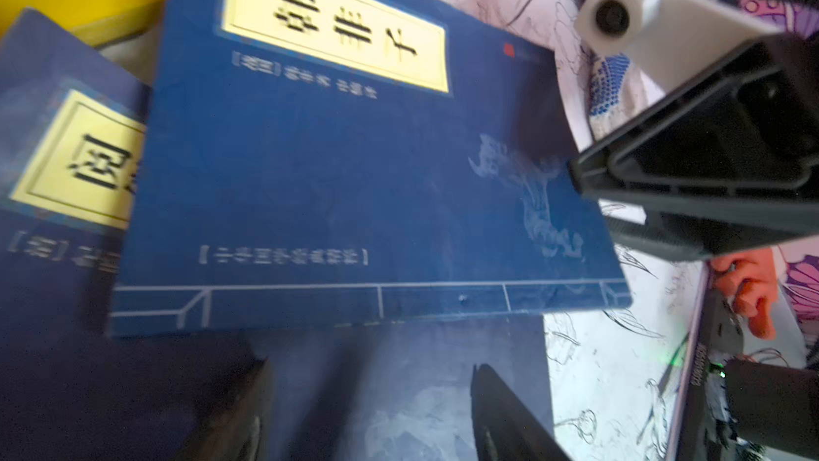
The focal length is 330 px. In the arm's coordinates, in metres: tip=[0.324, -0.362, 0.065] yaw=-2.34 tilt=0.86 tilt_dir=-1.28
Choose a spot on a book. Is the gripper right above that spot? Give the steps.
Book: pixel (357, 189)
Going straight down, the gripper lands at: (345, 375)
Gap right in the picture ≈ 0.000 m
Gap up in the picture ≈ 0.056 m
Picture right, in the arm's axes = (cos(yaw), sin(yaw)) = (cos(-2.34), sin(-2.34)) = (-0.696, -0.718)
Picture up, in the arm's axes = (-sin(yaw), cos(yaw)) = (0.718, -0.696)
Move = gap right × picture right + gap up × picture up = 0.000 × (-0.696, -0.718) + 0.056 × (0.718, -0.696) = (0.040, -0.039) m
New position = tip + move = (0.324, -0.362) + (0.040, -0.039) = (0.364, -0.401) m
Distance to move = √(0.040² + (-0.039)²) = 0.056 m
Lined up (within 0.02 m)? 0.056 ≥ 0.02, so no
